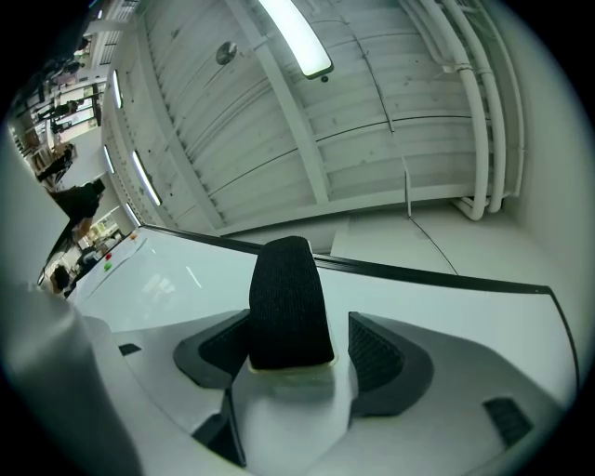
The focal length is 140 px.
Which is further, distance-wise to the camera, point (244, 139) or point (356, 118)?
point (244, 139)

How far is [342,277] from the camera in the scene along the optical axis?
14.9 centimetres

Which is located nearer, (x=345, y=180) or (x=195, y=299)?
(x=195, y=299)

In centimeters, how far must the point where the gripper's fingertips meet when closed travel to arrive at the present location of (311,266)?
3.9

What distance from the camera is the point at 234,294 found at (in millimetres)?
146

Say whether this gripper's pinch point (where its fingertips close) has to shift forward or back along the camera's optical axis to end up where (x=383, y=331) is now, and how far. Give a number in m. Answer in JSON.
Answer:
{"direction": "back", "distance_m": 0.041}

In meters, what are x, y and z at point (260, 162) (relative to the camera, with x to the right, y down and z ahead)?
(-0.379, -0.816, 1.305)

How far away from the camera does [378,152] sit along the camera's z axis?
0.920 metres

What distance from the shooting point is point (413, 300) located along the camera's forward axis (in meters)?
0.112

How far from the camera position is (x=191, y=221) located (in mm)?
2446

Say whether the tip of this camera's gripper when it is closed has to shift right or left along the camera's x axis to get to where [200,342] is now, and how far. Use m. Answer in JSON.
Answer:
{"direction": "left", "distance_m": 0.042}

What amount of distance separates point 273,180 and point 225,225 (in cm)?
117.5

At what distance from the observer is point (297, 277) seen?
0.109 m

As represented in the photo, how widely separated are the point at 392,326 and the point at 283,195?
150.5 centimetres

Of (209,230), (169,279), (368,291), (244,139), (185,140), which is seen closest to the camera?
(368,291)

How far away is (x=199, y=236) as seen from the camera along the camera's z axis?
0.825ft

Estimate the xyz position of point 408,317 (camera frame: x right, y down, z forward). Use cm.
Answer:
(10.5, 7.2, 10.3)

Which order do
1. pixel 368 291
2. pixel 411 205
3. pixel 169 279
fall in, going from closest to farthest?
pixel 368 291, pixel 169 279, pixel 411 205

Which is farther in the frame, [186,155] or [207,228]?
[207,228]

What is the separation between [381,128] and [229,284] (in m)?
1.328

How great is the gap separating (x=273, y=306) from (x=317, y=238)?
1191 millimetres

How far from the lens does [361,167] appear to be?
104.1cm

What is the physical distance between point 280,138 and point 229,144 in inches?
24.85

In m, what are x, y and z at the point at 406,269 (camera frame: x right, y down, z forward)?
(0.132, 0.033, 0.144)

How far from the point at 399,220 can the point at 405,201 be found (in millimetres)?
160

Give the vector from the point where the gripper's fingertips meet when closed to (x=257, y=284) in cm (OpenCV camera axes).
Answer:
(-2.5, -1.8, 0.3)

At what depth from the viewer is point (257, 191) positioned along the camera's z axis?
1537 millimetres
